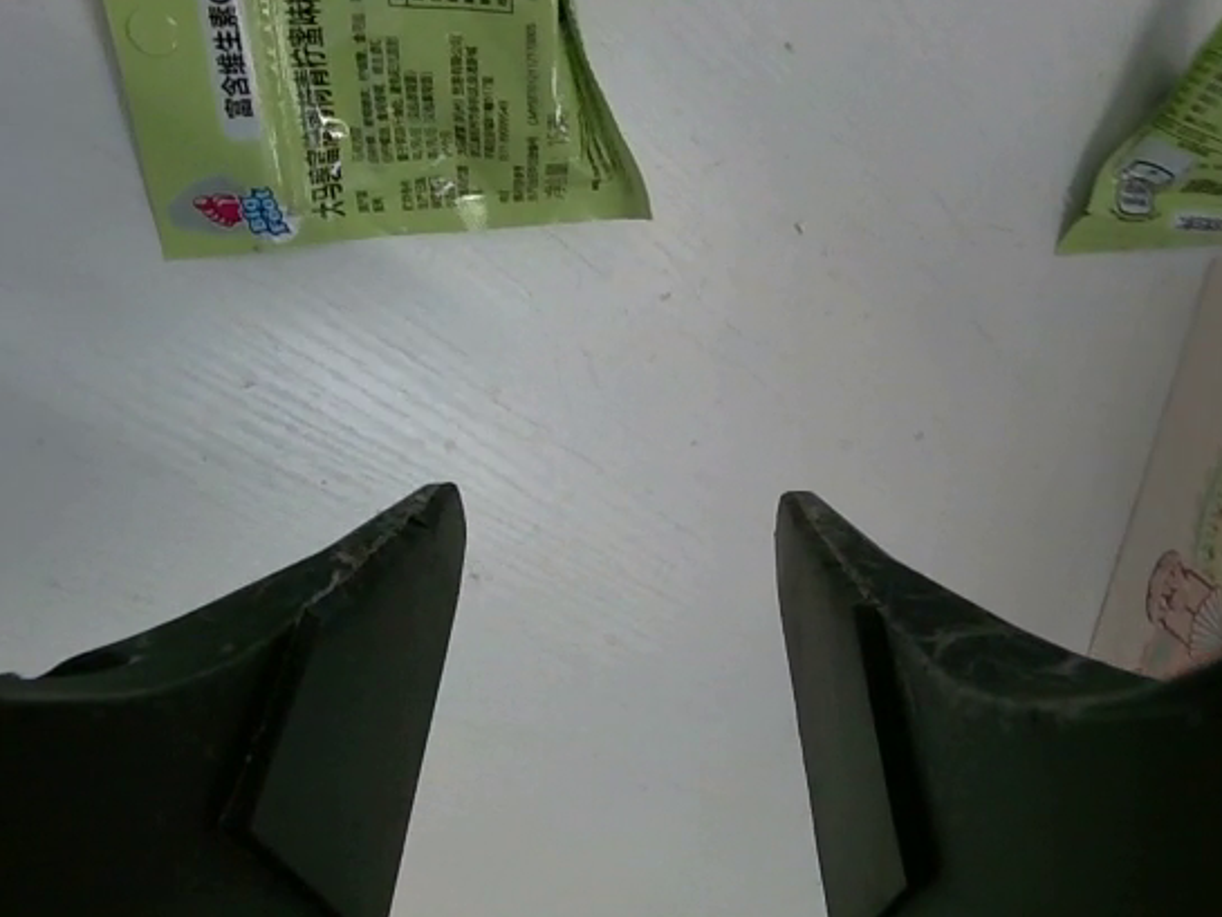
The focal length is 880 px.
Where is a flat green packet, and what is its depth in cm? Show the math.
Position in the image: (373, 43)
Edges: (118, 62), (574, 22)
Span in pixels = √((574 - 118)² + (62 - 22)²) = 458 px
Real span ≈ 8.6 cm
Distance = focal length × real span / span in pixels = 880 × 8.6 / 458 = 16.5 cm
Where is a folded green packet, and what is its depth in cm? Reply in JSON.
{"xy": [1214, 124], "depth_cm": 26.0}
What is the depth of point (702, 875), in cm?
34.6
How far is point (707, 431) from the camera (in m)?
0.258
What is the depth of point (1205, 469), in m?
0.344
